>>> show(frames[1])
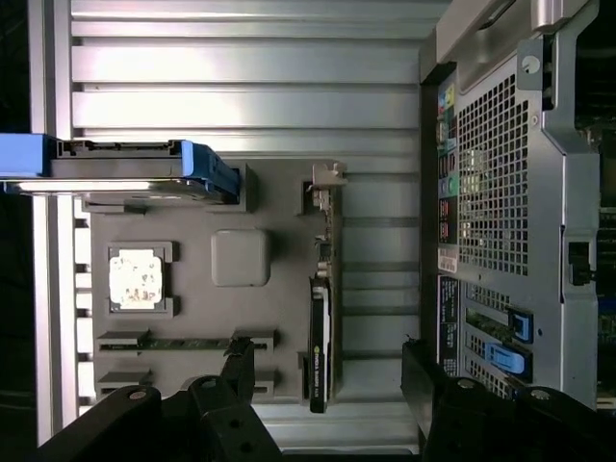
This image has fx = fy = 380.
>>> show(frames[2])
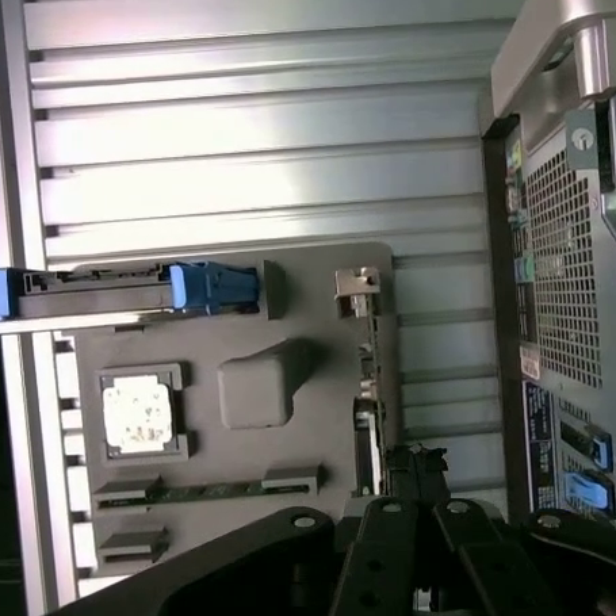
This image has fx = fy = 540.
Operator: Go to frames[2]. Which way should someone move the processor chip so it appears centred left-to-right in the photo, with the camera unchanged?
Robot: right
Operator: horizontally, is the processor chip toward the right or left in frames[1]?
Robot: left
